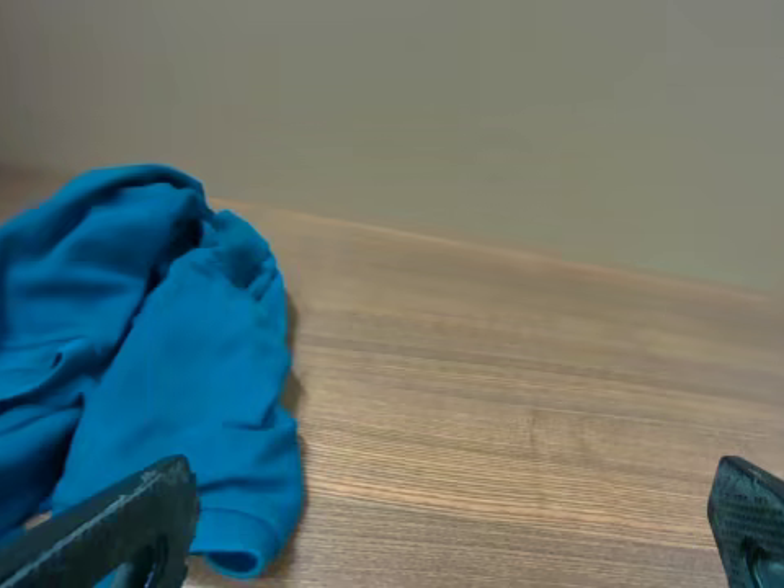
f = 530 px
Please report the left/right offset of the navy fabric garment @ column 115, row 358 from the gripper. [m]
0.194 metres left
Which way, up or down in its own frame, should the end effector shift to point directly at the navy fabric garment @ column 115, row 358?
Down
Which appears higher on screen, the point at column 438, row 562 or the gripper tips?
The gripper tips
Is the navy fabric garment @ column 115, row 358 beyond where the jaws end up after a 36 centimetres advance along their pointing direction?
No
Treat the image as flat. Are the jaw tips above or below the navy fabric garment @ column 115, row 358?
Below
